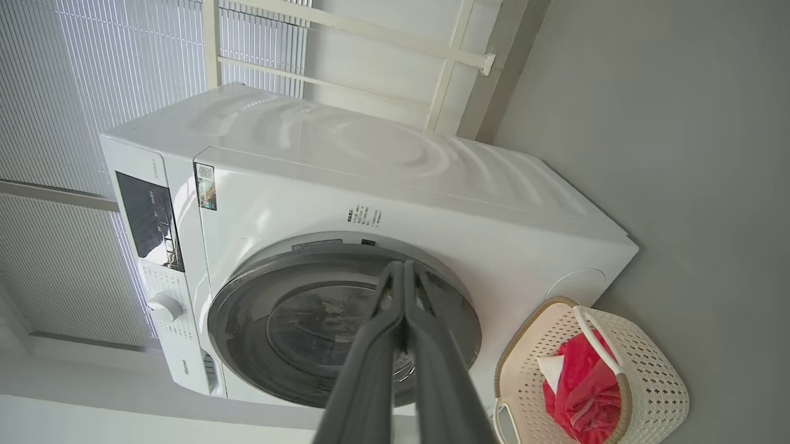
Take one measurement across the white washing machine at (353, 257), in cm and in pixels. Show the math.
Actual size ≈ 64.5 cm
Edges: (317, 407), (387, 121)
Size in the image = √((387 - 317)² + (407 - 121)²) = 294 px
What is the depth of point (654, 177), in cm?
48.8
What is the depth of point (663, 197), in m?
0.467
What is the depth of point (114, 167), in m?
0.425
